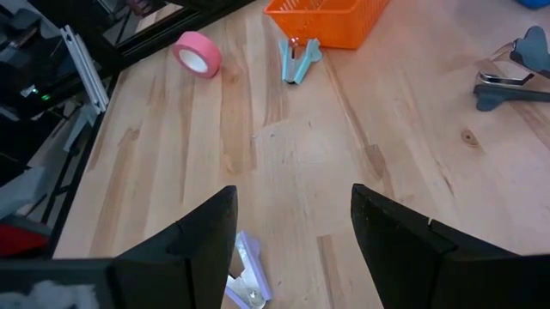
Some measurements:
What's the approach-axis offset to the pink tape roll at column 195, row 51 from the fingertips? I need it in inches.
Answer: 11.3 inches
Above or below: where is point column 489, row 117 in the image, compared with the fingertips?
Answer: Above
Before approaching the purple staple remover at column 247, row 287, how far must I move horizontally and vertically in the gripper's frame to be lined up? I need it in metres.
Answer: Left: 0.029 metres; down: 0.106 metres
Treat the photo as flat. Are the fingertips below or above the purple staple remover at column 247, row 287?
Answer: Above
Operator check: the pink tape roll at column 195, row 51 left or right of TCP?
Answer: Left
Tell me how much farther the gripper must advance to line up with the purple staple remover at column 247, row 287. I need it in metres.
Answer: 0.058 metres
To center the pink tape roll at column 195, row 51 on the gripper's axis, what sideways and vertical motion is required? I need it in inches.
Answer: Left: 4.4 inches; up: 2.1 inches
